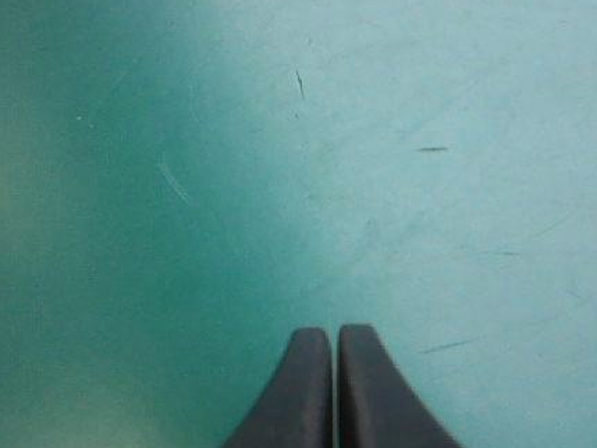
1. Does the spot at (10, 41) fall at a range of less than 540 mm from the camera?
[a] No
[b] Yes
b
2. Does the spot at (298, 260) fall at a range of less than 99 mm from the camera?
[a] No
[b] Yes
a
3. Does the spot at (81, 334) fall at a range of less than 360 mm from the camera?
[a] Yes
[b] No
a
